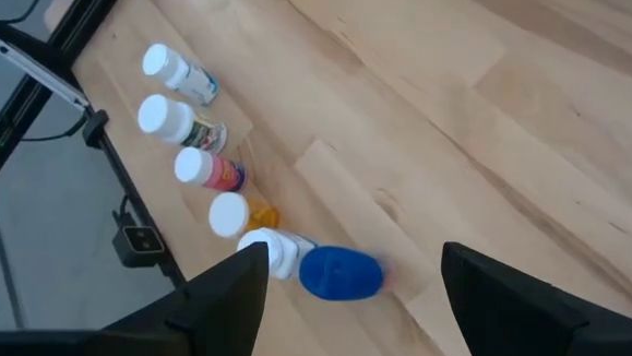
Okay, so there's the white bottle located at [179, 73]. Is the blue bottle located at [342, 274] farther from the camera than that, or closer?
closer
Which direction, right or left, gets the white bottle located at [179, 73] over to the blue bottle located at [342, 274]?
right
Can you tell me if the blue bottle located at [342, 274] is narrow enough for a gripper that opens to 17 mm? Answer yes or no.
no
Compared with 50 mm, is the white bottle located at [179, 73] wider? Answer yes or no.
no
From the blue bottle located at [342, 274], which vertical direction in the image leads to the white bottle located at [179, 73]? Say up or down.
up
